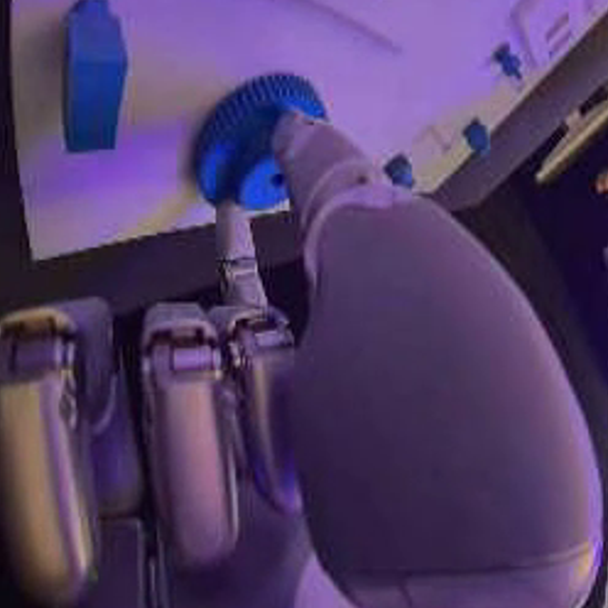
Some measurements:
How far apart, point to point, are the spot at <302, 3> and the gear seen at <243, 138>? ~2 inches
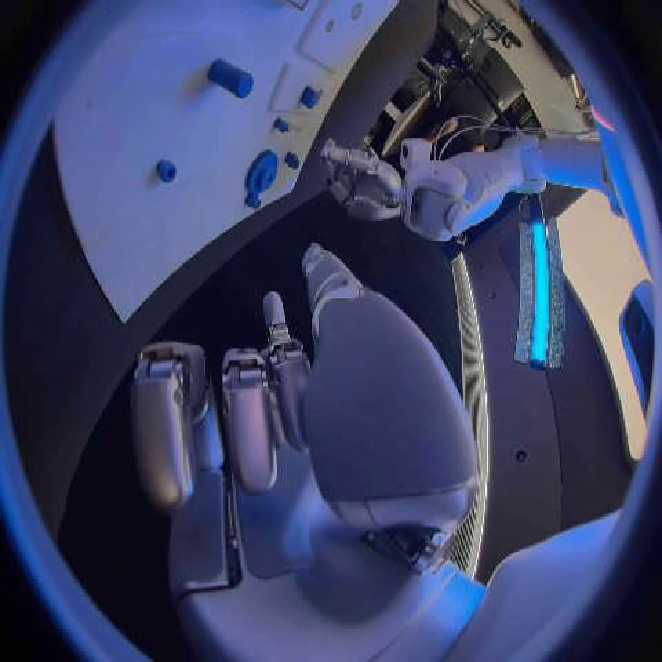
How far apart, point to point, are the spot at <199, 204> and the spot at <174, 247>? ~2 inches
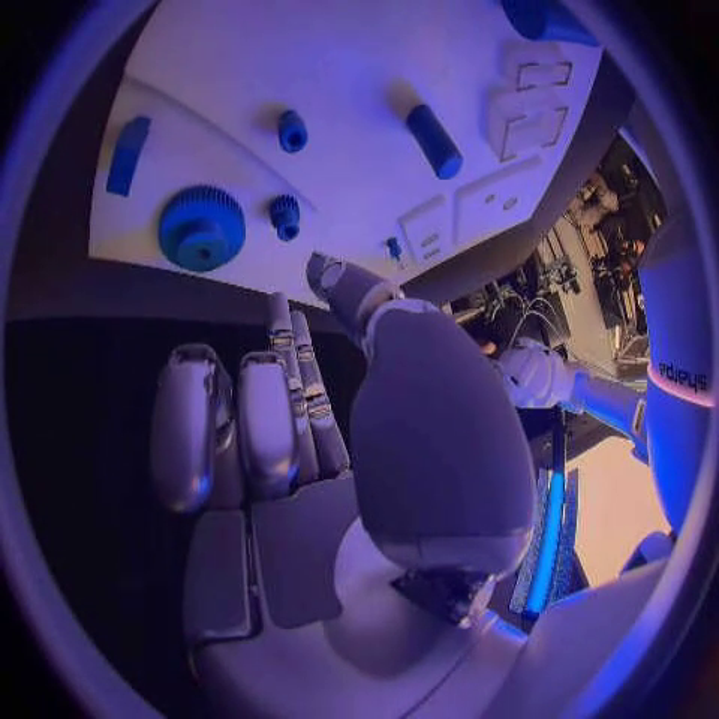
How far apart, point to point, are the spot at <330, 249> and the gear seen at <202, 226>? ~5 inches
